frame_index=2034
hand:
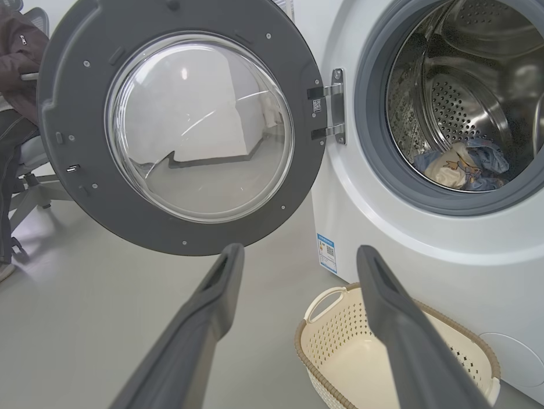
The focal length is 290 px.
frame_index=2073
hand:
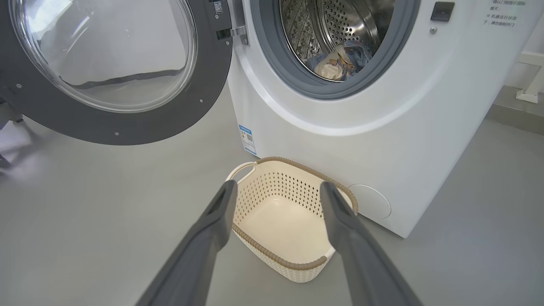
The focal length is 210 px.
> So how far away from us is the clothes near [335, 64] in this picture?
20.8 in.
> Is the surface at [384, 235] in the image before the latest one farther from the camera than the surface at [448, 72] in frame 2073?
Yes.
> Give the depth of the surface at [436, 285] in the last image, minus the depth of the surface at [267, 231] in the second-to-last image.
-7.2 in.
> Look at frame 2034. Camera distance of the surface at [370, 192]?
21.4 in.
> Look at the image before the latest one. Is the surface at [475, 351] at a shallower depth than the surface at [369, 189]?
Yes.
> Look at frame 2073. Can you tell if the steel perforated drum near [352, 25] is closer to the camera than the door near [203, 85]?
No.
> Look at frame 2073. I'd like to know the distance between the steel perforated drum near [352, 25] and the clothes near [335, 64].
6.5 in.
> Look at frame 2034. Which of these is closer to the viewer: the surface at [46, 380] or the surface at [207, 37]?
The surface at [207, 37].
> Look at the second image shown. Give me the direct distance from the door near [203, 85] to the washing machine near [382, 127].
15.1 in.
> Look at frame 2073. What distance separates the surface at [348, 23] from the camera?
23.1 in.
